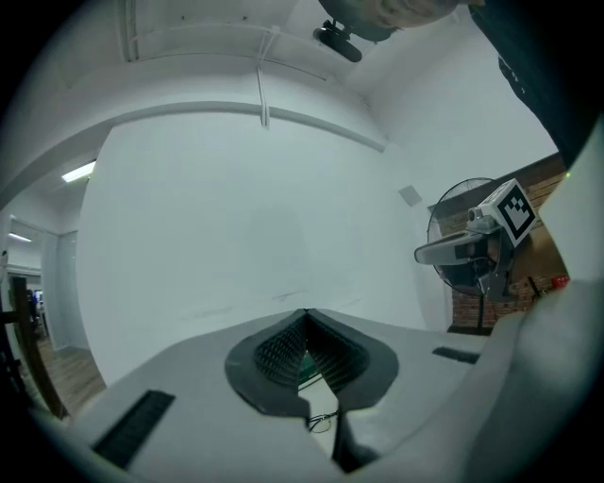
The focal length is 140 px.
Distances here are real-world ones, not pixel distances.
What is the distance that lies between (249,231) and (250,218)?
0.188ft

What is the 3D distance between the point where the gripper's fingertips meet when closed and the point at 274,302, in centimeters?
49.1

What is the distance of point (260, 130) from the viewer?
0.683m

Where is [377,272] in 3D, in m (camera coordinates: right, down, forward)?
(0.476, 0.201, 0.831)

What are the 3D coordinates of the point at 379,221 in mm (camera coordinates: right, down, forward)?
(552, -138, 946)

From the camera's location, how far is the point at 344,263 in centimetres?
73.0

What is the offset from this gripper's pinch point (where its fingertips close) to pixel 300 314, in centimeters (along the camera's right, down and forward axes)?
(-1.0, 0.2, -1.1)

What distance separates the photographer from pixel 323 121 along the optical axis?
0.857m

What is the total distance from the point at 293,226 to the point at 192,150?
2.021 ft

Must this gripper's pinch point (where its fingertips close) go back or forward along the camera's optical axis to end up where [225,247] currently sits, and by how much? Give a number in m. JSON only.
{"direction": "forward", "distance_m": 0.397}

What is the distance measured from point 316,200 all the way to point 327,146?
480 millimetres

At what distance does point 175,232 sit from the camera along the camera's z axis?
432 millimetres

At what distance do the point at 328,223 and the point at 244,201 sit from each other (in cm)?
42.6

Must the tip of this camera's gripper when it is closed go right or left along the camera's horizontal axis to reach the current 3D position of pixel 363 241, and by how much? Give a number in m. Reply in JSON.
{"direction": "right", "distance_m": 0.362}

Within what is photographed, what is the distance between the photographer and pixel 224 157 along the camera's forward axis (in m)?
0.567

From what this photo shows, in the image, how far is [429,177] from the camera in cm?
98.9

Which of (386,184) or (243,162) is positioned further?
(386,184)

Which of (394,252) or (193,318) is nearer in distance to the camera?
(193,318)

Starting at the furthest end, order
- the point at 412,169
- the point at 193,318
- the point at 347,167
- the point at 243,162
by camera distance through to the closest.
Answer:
the point at 412,169, the point at 347,167, the point at 243,162, the point at 193,318

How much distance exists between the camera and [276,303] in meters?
0.547

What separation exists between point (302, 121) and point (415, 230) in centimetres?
138.6

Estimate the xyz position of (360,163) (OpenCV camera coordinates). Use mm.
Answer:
(453, -609, 1005)

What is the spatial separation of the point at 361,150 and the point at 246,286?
134.0cm

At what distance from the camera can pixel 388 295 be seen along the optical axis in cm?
83.6

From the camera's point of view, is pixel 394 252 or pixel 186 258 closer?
pixel 186 258

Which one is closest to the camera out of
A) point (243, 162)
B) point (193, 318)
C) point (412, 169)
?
point (193, 318)

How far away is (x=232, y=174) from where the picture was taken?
0.572 metres
